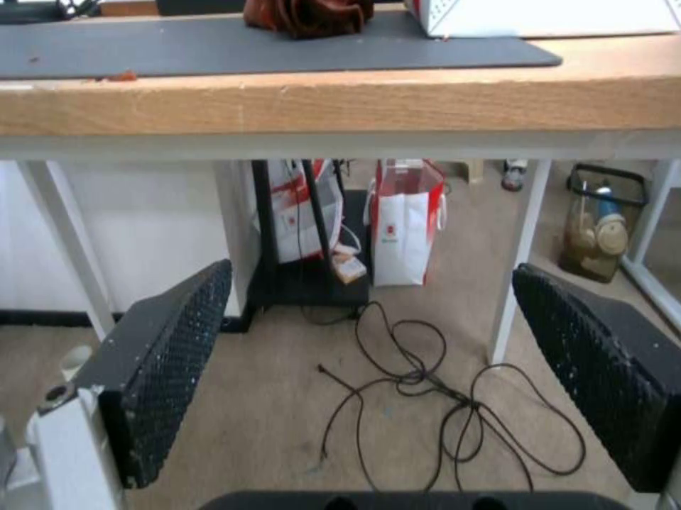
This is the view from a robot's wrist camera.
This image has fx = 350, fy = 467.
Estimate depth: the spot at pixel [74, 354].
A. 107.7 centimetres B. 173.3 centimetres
A
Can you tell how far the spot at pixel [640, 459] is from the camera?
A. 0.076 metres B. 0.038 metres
A
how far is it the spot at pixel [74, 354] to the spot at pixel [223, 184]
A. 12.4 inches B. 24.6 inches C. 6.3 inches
B
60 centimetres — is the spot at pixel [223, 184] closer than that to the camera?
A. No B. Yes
A
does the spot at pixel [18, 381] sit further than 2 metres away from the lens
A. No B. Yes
A
